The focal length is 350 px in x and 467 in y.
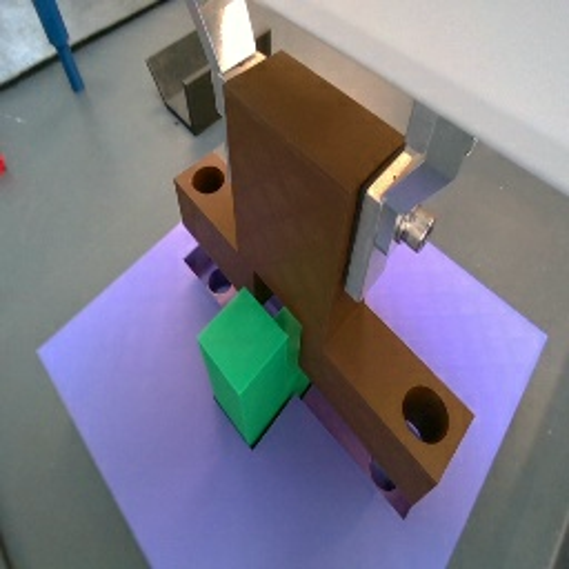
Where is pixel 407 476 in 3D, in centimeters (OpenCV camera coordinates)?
(5.9, 6.4, 15.6)

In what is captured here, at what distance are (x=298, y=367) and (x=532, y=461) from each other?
17.9 centimetres

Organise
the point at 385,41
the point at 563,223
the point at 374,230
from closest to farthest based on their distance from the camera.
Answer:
the point at 385,41 → the point at 374,230 → the point at 563,223

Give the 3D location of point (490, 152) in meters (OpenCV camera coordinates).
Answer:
(0.231, -0.110, 0.376)

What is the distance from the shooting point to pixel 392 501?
0.197 metres

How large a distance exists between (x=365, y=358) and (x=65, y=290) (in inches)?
10.58

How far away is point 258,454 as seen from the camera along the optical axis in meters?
0.190

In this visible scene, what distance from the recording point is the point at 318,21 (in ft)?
0.255

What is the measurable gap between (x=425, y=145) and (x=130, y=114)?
40.5cm

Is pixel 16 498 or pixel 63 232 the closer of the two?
pixel 16 498

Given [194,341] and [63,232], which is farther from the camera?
[63,232]

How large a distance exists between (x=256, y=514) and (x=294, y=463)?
2.8 centimetres

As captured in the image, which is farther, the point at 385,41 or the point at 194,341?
the point at 194,341

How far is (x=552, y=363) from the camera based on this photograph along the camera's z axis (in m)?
0.269

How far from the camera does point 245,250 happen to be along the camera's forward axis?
18.1cm

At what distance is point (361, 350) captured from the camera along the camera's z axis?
166 mm

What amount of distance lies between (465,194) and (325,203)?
292 mm

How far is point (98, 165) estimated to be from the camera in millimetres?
374

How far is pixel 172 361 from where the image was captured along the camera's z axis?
0.703 feet

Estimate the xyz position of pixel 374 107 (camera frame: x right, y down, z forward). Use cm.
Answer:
(11.5, -16.0, 41.3)

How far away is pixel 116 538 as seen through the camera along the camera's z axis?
0.723ft

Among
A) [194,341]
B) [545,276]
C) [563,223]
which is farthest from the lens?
[563,223]

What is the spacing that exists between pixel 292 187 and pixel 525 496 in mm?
229
